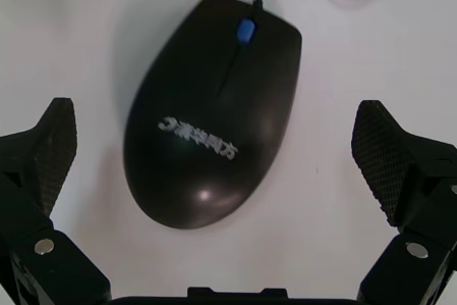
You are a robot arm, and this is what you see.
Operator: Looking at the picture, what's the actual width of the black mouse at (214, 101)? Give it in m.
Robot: 0.056 metres
